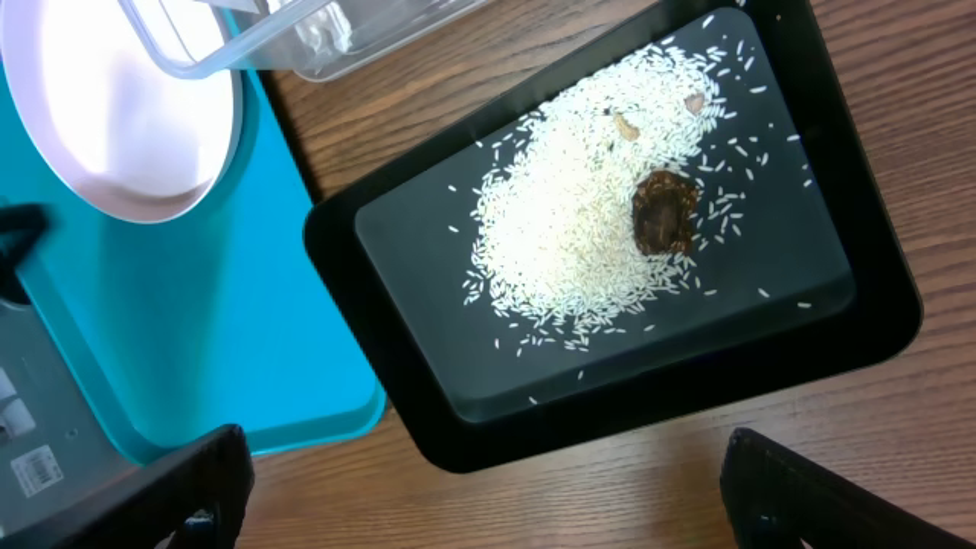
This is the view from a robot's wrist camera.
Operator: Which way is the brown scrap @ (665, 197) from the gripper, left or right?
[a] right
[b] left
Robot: a
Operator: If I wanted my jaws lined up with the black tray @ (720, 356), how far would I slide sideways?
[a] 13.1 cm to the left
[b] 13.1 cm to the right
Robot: b
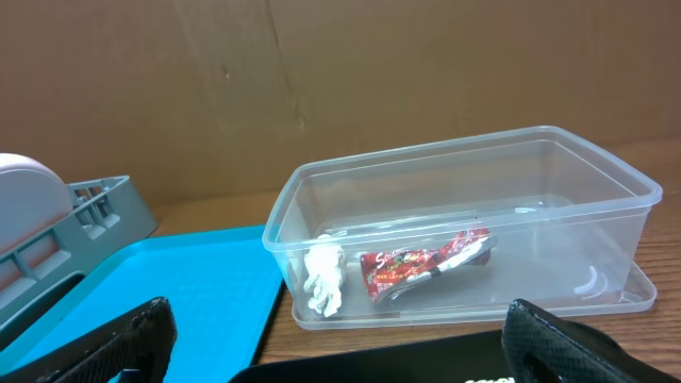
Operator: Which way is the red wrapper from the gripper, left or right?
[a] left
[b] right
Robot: b
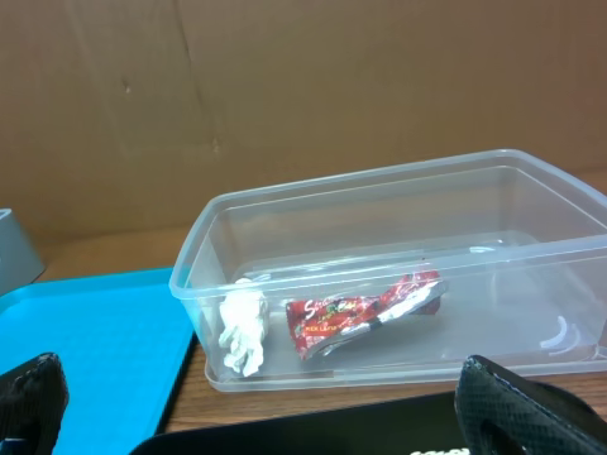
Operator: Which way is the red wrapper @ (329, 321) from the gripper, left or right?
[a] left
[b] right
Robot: b
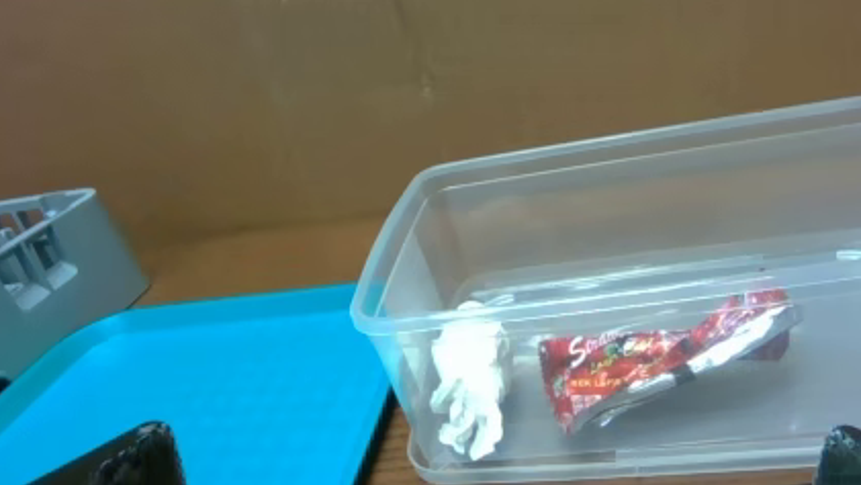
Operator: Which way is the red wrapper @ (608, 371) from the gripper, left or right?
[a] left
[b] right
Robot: b
